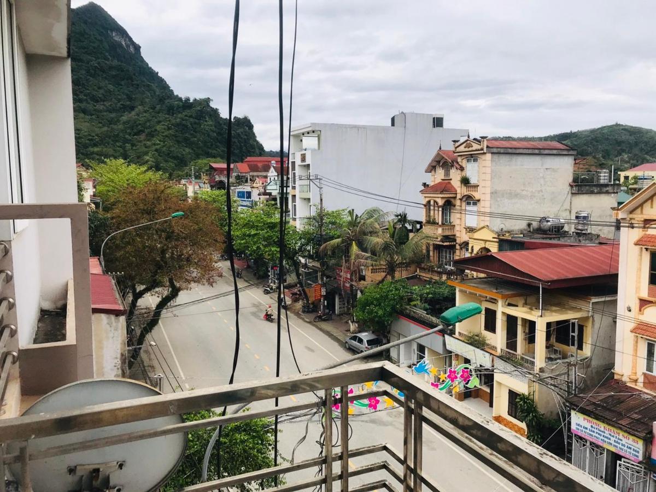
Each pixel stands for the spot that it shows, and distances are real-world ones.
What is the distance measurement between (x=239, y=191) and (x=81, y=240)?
148 feet

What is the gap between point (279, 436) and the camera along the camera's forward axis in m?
15.6

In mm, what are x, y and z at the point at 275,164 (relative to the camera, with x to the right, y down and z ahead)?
(-4532, -7094, 46562)

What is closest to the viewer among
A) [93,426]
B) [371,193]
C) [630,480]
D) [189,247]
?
[93,426]

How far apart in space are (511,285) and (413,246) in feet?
20.8

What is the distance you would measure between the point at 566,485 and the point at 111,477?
1.85 meters

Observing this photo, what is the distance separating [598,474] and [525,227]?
37.1 feet

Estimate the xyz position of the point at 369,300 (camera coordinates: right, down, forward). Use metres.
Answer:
(1.70, 2.24, 21.84)

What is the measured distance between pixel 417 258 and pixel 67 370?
21.8 metres

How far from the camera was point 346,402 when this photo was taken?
2.66 metres

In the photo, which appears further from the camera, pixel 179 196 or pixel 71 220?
pixel 179 196

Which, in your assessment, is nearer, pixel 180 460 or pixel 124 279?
pixel 180 460

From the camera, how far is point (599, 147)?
5462 centimetres

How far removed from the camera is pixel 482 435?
83.9 inches

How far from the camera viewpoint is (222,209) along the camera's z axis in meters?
40.4

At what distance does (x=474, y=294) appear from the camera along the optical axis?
1766 centimetres

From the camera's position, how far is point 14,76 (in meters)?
4.05

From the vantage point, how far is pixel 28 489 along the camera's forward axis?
2.04m

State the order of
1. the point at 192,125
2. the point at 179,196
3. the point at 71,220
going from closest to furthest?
the point at 71,220, the point at 179,196, the point at 192,125

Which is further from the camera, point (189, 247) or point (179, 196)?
point (179, 196)

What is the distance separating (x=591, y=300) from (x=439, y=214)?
9.90 metres

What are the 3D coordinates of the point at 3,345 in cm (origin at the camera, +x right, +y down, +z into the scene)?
(-165, 51, 274)

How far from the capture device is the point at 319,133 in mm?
33344
